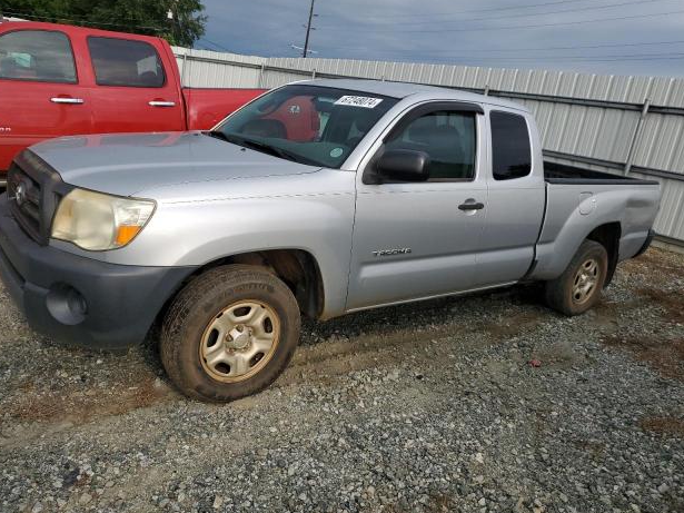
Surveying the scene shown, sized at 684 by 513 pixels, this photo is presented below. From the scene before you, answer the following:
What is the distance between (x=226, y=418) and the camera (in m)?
2.94

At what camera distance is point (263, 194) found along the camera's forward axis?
9.26 feet

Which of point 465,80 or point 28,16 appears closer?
point 465,80

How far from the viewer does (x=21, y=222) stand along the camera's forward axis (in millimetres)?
2955

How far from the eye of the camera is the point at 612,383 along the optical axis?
3.97m

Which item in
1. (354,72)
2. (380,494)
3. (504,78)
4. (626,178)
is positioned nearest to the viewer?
(380,494)

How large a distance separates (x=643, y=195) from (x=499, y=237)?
2.08m

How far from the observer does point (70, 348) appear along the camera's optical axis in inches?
133

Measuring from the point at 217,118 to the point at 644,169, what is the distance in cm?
698

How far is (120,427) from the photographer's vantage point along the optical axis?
2771 mm

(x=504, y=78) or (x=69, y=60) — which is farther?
(x=504, y=78)

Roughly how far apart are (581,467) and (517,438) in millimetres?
346

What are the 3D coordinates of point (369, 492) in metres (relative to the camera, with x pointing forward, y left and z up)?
(2.54, -0.13, -1.09)

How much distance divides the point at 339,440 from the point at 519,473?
94 cm

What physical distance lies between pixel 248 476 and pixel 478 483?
1120 millimetres

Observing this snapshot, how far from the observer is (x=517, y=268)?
431 centimetres

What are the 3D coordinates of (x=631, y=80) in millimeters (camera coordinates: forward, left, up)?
(9148, -4819, 2929)

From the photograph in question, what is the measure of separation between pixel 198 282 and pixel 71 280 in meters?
0.58

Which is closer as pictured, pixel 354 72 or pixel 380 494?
pixel 380 494

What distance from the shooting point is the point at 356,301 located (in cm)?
338

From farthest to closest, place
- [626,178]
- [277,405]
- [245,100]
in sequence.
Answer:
[245,100] > [626,178] > [277,405]

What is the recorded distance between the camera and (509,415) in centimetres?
335

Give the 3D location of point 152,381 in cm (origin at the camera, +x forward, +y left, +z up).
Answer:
(318, 110, -72)
